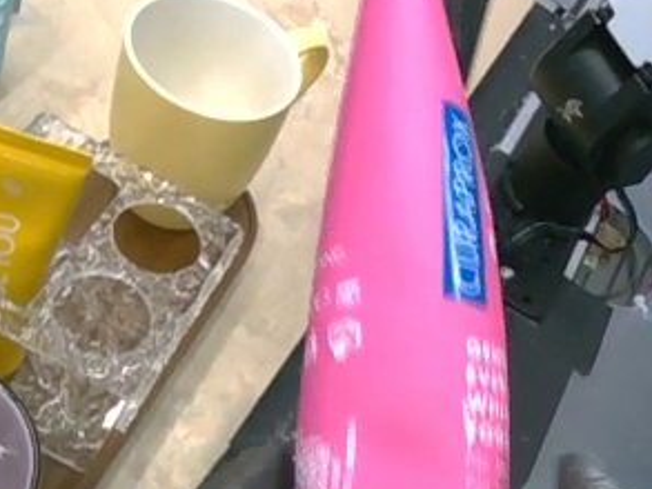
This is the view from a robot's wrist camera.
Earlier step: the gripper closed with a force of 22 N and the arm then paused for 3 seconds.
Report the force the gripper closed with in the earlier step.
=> 22 N
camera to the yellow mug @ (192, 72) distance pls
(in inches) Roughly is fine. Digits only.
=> 20
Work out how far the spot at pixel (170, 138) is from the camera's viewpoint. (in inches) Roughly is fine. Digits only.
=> 18
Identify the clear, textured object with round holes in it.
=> It is a clear holder, likely for toothbrushes or similar items.
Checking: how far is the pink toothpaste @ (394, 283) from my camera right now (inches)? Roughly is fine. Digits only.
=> 5
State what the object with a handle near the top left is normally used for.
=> It is normally used for drinking beverages.
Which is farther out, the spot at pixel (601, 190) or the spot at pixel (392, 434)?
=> spot at pixel (601, 190)
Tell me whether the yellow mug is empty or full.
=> The yellow mug looks empty.
